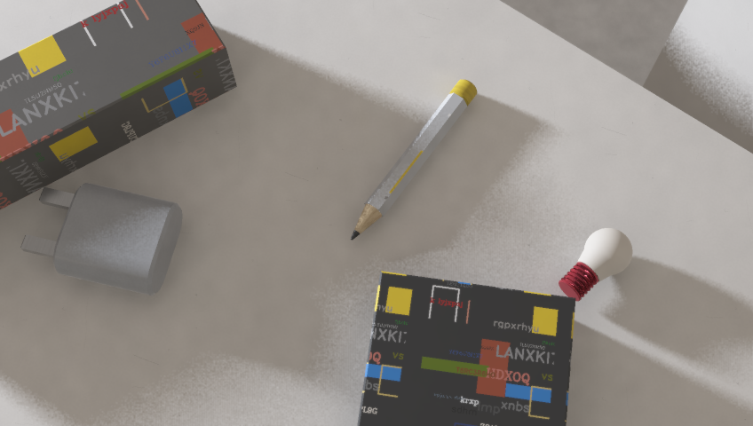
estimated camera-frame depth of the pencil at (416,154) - 17.0 in
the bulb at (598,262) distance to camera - 16.0 in
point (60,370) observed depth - 16.0 in
